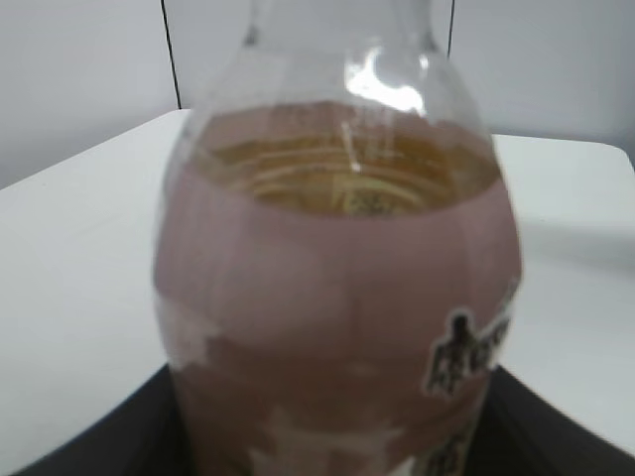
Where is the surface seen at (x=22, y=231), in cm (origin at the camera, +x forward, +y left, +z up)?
(33.9, 20.3, -0.7)

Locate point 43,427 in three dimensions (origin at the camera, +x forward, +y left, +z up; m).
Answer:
(0.198, 0.110, -0.083)

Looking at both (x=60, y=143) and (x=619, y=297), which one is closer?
(x=619, y=297)

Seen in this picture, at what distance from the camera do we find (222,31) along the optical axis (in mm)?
568

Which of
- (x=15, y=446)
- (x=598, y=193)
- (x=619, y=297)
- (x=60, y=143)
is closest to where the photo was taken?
(x=15, y=446)

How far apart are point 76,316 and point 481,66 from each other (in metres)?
0.425

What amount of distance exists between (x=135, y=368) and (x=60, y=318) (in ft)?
0.205

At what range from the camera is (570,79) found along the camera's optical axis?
1.538ft

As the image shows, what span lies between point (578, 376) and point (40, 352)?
0.825ft

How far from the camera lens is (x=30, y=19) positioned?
45.9 cm

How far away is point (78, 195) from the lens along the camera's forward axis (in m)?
0.387

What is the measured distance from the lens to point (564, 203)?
0.367 m

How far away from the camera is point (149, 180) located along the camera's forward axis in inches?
16.33

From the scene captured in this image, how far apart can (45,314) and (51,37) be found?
0.337 meters

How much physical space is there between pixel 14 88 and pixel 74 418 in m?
0.378

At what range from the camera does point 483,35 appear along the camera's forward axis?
1.569 feet

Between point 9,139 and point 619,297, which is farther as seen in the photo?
point 9,139

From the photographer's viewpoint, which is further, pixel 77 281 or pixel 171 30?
pixel 171 30

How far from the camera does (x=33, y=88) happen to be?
0.476m

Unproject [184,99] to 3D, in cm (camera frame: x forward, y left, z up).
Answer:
(63.2, 17.2, 15.8)

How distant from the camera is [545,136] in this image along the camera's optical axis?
50.1 cm

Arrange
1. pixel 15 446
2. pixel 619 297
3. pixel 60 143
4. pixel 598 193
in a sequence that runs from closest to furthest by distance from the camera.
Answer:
pixel 15 446 → pixel 619 297 → pixel 598 193 → pixel 60 143

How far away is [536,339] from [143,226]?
25.8 cm
